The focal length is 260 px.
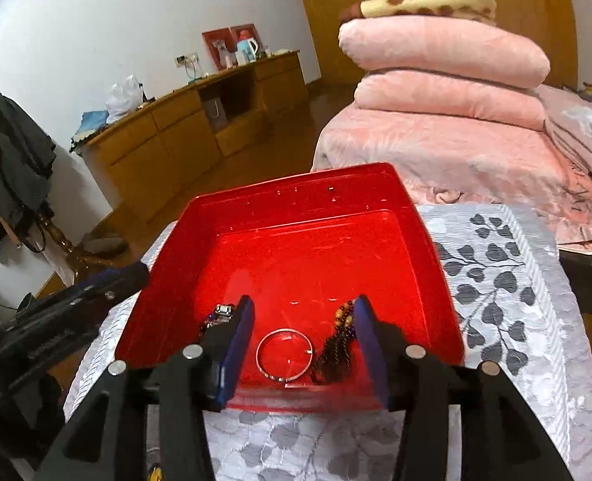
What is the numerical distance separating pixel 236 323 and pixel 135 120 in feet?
5.12

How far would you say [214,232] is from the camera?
346mm

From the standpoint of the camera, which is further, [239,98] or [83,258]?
[239,98]

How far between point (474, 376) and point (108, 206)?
205.7 centimetres

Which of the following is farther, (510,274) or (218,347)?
(510,274)

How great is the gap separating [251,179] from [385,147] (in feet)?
3.44

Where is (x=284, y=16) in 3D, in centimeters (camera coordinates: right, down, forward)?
(-17.2, -284.0, 243.8)

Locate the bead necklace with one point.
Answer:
[338,350]

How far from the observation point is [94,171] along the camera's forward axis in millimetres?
1305

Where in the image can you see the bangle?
[285, 354]

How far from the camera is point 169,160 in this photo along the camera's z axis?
4.721 ft

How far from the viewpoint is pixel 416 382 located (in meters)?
0.06

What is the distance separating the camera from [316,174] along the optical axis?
11.22 inches

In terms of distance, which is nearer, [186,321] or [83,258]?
[186,321]

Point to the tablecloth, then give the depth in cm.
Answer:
[510,300], 17.7 cm

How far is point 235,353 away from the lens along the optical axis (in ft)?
0.28

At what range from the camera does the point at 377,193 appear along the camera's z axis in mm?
293

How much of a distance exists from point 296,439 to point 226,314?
0.13 metres

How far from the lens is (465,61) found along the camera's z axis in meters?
0.47

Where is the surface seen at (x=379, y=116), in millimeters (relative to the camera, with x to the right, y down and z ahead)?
(244, -368, 693)
